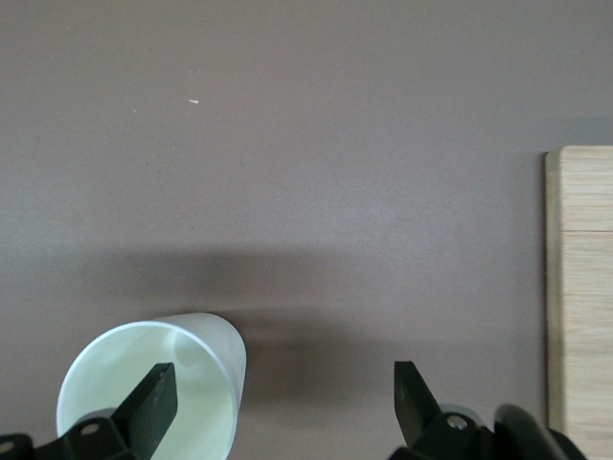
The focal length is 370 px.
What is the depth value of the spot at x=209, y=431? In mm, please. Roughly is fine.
Roughly 191 mm
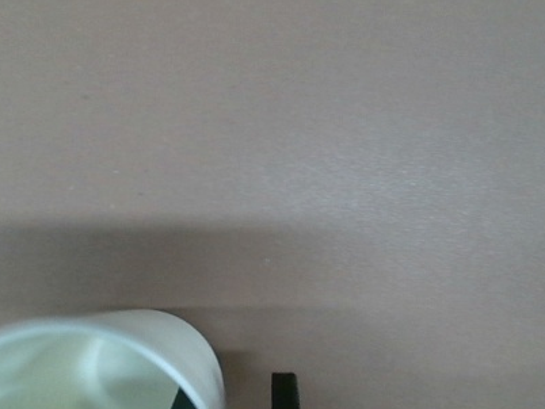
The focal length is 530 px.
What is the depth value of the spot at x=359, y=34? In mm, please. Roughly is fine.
Roughly 197 mm
